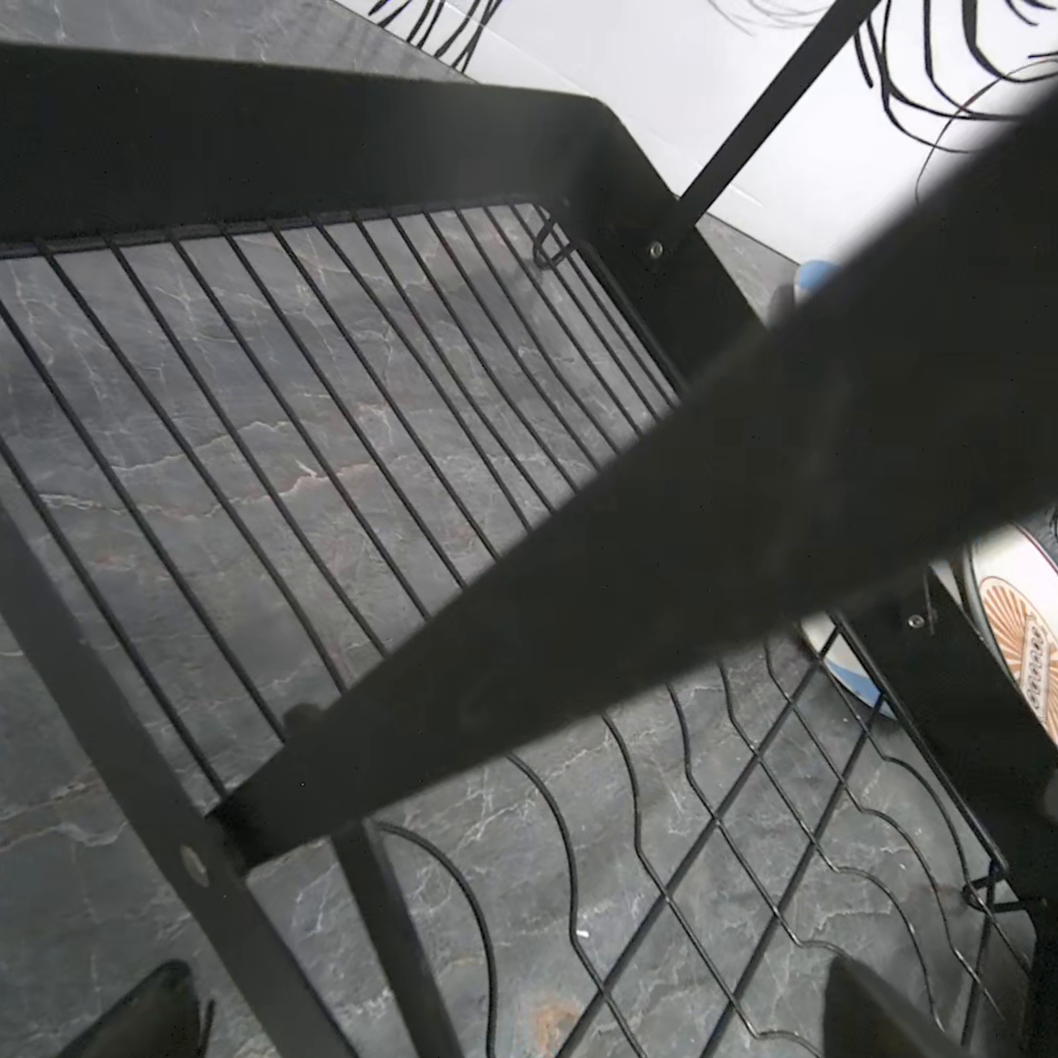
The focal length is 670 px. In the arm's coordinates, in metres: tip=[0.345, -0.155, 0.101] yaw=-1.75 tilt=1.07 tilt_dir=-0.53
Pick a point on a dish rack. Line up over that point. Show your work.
Dish rack: pixel (184, 136)
Where the gripper would land: (316, 986)
Error right in the image ≈ -0.080 m
Error up in the image ≈ 0.188 m
Image right, in the arm's axes = (cos(yaw), sin(yaw)) = (cos(-1.75), sin(-1.75)) = (-0.178, -0.984)
Image up, in the arm's axes = (-sin(yaw), cos(yaw)) = (0.984, -0.178)
Move = error right · image right + error up · image up = -0.080 · (-0.178, -0.984) + 0.188 · (0.984, -0.178) = (0.199, 0.045) m
New position = tip + move = (0.345, -0.155) + (0.199, 0.045) = (0.544, -0.110) m
Length of the move = √(0.199² + 0.045²) = 0.204 m
Lined up already (within 0.02 m)? 0.204 ≥ 0.02, so no
